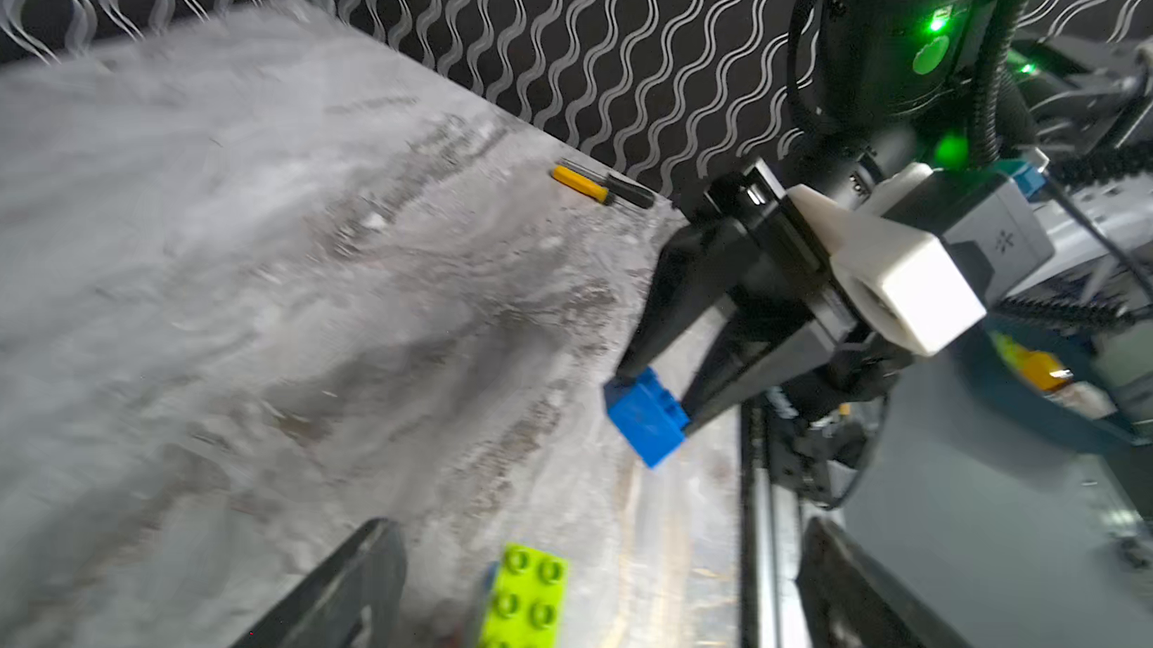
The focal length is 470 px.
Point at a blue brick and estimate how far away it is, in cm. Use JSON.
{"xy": [647, 414], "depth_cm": 20.9}
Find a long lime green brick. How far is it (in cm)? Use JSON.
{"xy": [517, 642], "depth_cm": 19.5}
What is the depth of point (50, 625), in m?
0.220
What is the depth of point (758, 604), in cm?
35.8
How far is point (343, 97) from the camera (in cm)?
56.3
